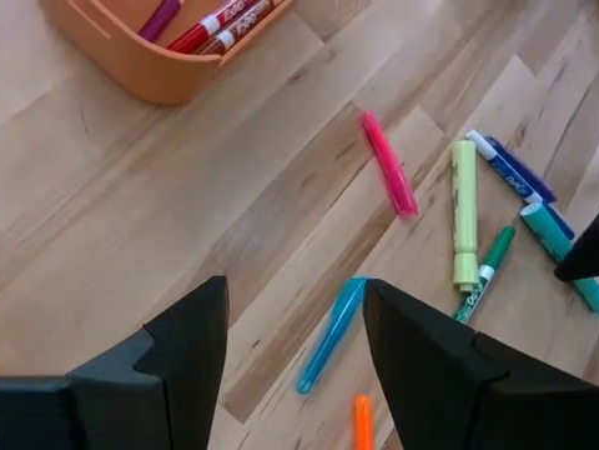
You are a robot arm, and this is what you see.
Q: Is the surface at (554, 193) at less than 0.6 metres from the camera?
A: yep
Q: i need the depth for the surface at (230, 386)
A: about 0.242 metres
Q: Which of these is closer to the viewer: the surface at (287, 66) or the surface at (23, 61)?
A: the surface at (23, 61)
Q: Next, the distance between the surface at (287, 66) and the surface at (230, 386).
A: about 0.228 metres
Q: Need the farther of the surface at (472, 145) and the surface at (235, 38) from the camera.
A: the surface at (472, 145)
